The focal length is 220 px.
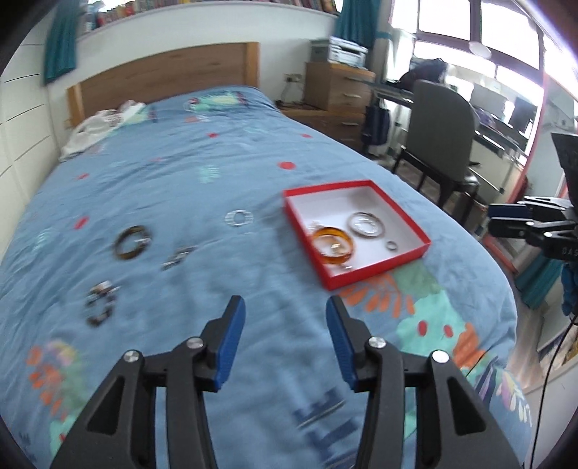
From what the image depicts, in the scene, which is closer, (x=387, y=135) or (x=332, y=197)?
(x=332, y=197)

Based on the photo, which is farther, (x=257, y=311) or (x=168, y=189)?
(x=168, y=189)

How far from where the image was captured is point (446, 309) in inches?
10.46

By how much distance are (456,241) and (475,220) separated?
117.2 centimetres

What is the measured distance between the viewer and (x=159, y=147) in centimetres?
66.2

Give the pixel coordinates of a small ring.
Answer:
(391, 246)

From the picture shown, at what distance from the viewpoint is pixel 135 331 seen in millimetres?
226

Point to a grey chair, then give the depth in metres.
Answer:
(441,119), 0.732 metres

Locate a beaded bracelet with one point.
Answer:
(100, 302)

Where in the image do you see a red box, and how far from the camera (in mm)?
(374, 205), 442 mm

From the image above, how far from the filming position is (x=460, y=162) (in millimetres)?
755

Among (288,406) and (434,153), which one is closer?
(288,406)

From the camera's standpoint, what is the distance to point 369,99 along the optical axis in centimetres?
156.2

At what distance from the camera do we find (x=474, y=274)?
30.9cm

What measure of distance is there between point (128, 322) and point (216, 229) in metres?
0.21

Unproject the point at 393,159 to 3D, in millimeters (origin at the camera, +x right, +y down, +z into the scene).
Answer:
(1005, -779, 1797)

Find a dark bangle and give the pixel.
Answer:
(132, 242)

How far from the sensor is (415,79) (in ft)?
3.04

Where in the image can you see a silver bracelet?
(238, 218)

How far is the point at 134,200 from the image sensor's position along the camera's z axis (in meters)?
0.41

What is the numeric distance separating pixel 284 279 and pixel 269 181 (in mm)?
274

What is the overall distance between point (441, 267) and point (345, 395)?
27.9 cm

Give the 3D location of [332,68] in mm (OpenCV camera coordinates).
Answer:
(355, -1328, 1272)
